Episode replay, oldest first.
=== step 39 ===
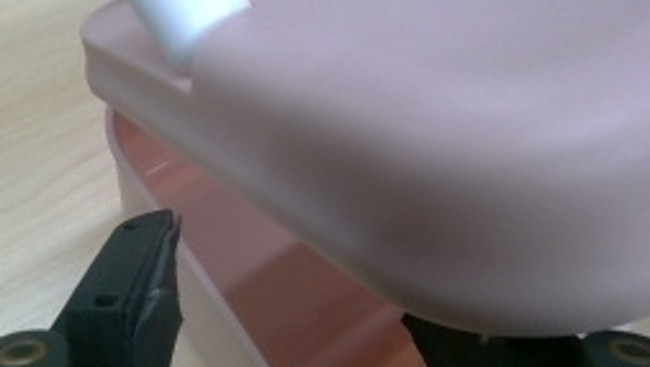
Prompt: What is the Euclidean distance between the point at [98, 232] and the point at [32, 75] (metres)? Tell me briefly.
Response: Estimated: 0.100 m.

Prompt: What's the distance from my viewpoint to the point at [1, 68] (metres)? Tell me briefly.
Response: About 0.291 m from the camera.

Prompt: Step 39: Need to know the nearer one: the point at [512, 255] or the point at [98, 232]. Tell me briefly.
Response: The point at [512, 255], I think.

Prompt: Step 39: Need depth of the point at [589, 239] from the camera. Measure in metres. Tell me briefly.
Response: 0.065 m or so.

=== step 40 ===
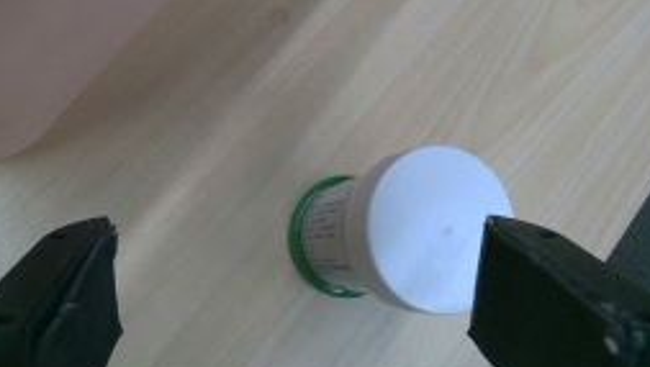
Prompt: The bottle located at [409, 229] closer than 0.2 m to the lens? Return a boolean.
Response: True

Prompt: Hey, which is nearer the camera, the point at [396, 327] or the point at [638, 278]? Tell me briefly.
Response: Closer: the point at [396, 327]

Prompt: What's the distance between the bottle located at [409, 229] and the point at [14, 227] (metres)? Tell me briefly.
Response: Straight line: 0.106 m.

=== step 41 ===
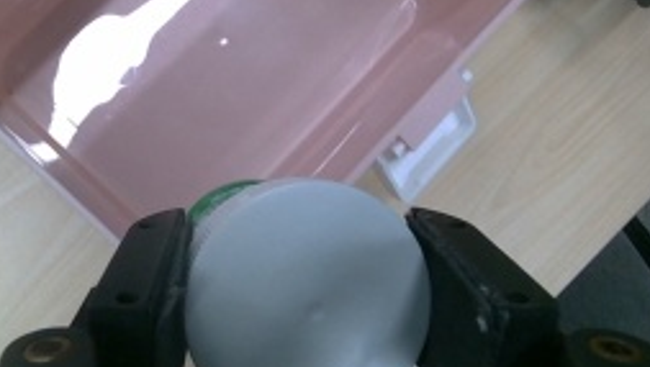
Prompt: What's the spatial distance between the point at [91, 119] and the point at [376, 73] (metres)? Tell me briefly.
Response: ~0.161 m

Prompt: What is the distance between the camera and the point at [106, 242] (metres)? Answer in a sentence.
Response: That's 0.283 m.

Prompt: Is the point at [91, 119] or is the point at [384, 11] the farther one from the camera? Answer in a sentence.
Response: The point at [384, 11] lies farther out.

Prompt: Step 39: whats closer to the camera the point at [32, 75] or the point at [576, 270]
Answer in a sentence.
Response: The point at [576, 270] is in front.

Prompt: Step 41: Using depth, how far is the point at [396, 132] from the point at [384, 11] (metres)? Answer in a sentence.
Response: I get 0.159 m.

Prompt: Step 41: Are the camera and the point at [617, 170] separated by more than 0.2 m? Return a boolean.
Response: True

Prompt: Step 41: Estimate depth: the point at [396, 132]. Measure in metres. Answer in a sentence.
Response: The depth is 0.199 m.

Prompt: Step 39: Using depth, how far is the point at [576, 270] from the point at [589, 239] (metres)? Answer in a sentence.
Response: I'd say 0.004 m.

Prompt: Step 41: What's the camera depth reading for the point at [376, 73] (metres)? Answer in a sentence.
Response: Its depth is about 0.331 m.

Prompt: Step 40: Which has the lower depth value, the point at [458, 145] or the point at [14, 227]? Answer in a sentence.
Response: The point at [14, 227] is the nearer one.

